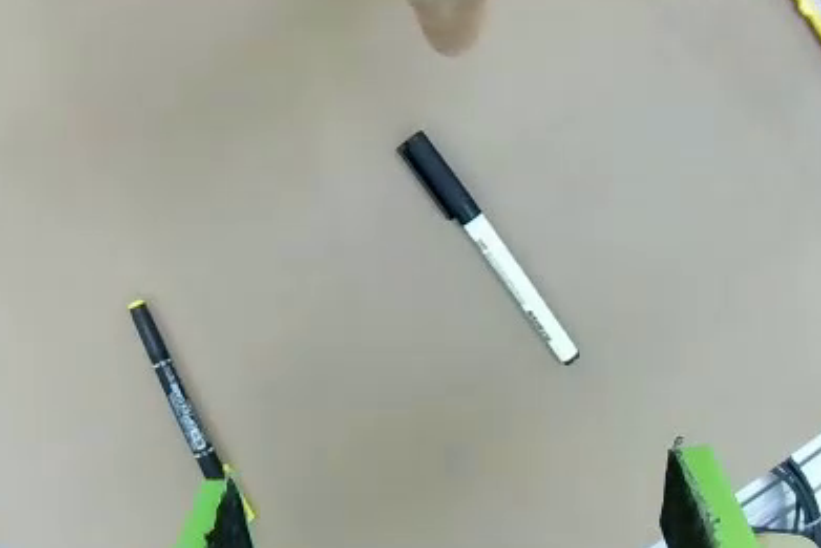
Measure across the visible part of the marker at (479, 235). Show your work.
True size ≈ 13.6 cm
Edge pixels: (408, 138), (572, 359)
Size in pixels = √((572 - 408)² + (359 - 138)²) = 275 px
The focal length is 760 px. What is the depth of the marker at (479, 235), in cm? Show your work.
Distance = focal length · true size / size in pixels = 760 · 13.6 / 275 = 37.6 cm
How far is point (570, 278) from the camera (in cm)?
37.3
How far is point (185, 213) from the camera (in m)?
0.376
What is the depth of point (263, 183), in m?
0.374
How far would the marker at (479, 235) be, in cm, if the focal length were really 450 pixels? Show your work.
Distance = focal length · true size / size in pixels = 450 · 13.6 / 275 = 22.3 cm
